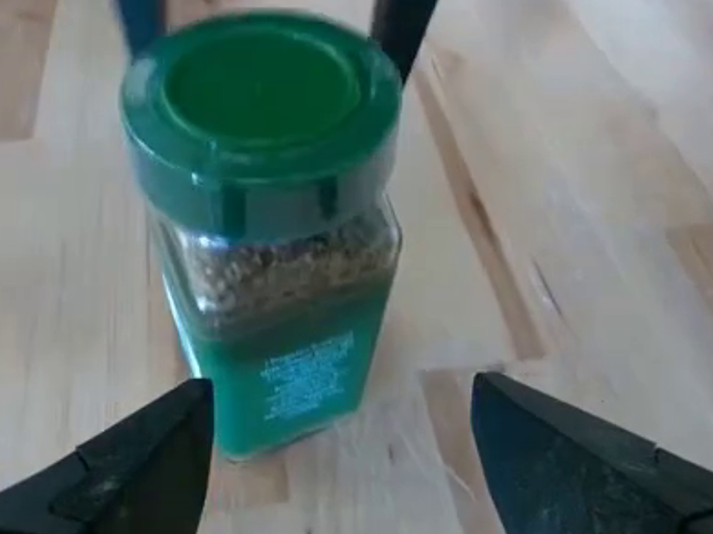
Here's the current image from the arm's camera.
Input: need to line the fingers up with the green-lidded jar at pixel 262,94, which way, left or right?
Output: left
